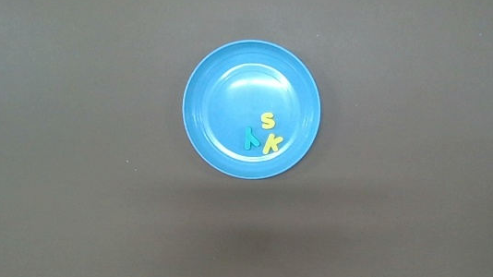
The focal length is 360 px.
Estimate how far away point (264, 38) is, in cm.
52.1
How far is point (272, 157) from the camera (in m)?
0.533
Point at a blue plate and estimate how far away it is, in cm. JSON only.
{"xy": [250, 104], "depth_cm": 52.8}
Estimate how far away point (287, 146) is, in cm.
53.1
